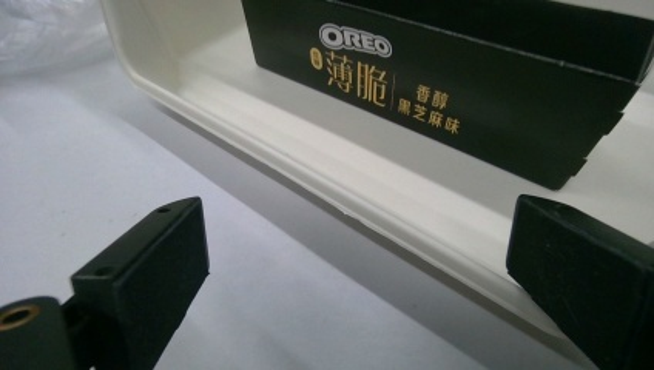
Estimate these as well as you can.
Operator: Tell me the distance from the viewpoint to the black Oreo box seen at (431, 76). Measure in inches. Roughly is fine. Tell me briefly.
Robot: It's 6 inches away.
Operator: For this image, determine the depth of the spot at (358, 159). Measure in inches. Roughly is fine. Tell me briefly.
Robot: That's 6 inches.
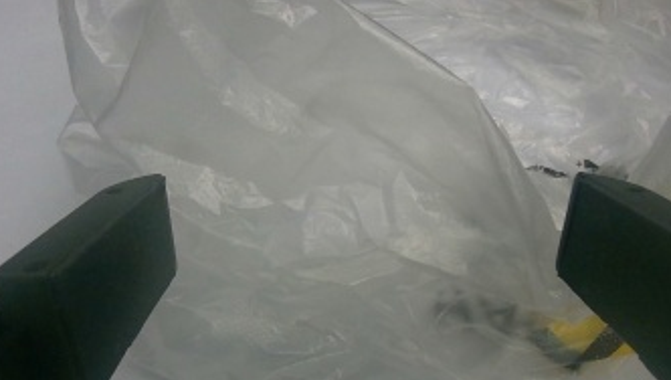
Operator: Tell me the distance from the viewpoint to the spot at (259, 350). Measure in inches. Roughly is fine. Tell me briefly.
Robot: It's 5 inches away.
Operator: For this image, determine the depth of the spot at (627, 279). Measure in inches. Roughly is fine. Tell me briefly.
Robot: That's 3 inches.
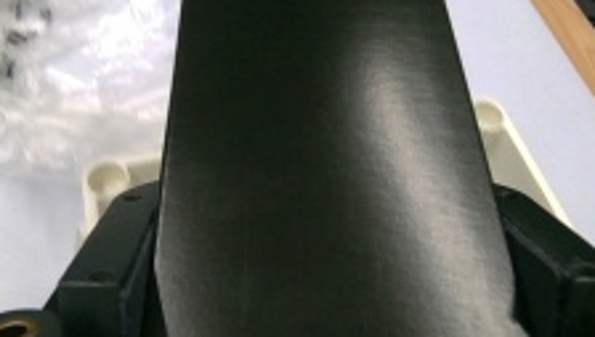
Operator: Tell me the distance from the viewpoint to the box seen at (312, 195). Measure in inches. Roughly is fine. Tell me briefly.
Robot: It's 3 inches away.
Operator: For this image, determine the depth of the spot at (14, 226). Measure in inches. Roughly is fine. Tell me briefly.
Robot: That's 12 inches.
